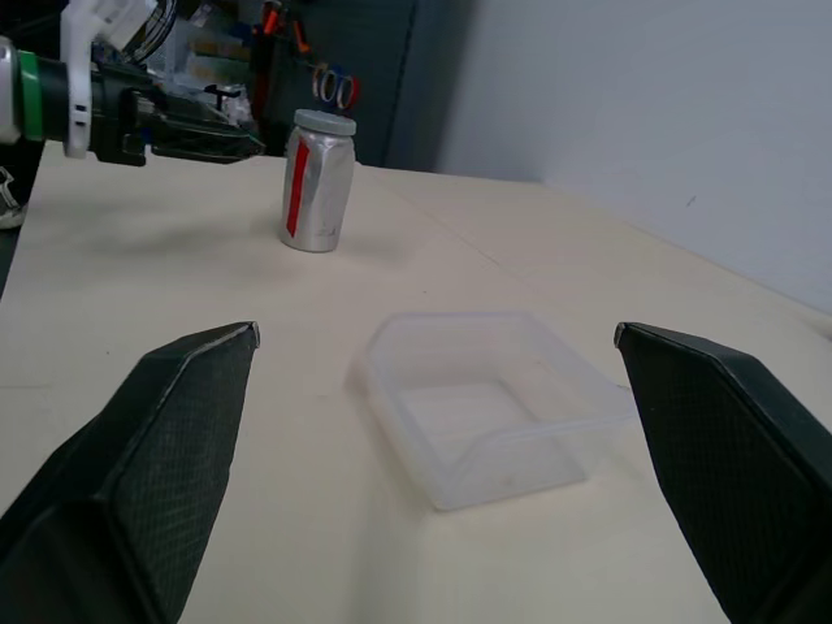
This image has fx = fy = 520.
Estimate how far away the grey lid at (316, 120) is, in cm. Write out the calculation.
Physical size ~ 4.8 cm
Edge pixels: (295, 116), (355, 128)
Size in the image = sqrt((355 - 295)**2 + (128 - 116)**2) = 61 px
Depth = focal length * physical size / size in the image = 520 * 4.8 / 61 = 40.9 cm
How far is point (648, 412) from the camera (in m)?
0.091
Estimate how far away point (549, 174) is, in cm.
92.8
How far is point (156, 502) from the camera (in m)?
0.061
